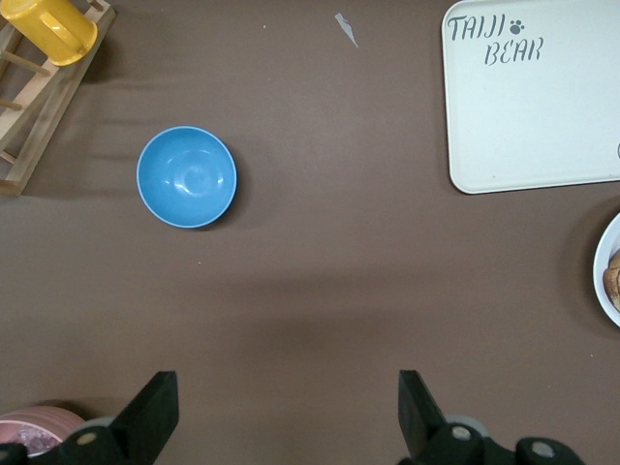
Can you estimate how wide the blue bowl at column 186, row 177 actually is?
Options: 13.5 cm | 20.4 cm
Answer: 13.5 cm
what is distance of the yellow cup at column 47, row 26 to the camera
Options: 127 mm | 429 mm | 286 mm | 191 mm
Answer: 429 mm
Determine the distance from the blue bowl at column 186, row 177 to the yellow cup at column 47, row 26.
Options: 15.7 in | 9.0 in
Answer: 9.0 in
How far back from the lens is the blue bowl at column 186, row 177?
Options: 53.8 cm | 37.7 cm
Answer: 53.8 cm
